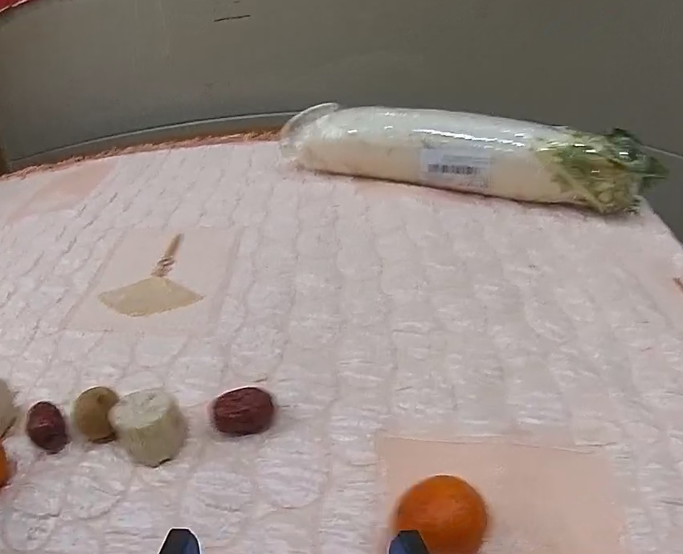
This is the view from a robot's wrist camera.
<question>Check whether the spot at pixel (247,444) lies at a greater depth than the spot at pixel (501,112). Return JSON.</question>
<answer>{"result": false}</answer>
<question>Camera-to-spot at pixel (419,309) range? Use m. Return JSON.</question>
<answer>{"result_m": 0.285}</answer>
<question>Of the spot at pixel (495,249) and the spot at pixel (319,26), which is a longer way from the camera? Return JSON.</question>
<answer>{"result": "spot at pixel (319,26)"}</answer>
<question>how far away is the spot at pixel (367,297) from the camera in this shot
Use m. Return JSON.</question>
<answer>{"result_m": 0.296}</answer>
